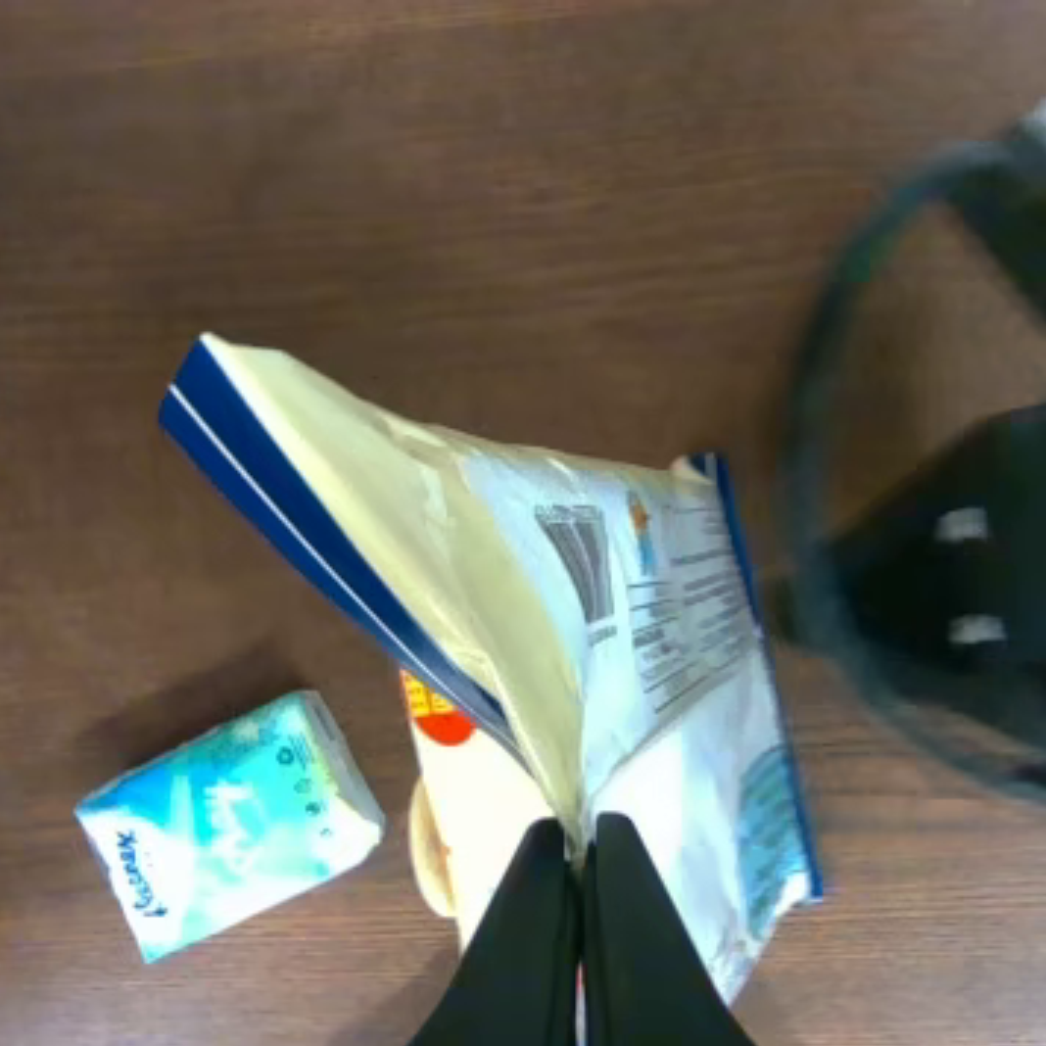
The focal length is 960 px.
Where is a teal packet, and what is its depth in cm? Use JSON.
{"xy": [245, 818], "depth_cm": 27.2}
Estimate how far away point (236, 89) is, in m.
0.316
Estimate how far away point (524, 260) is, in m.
0.306
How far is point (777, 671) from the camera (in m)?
0.292
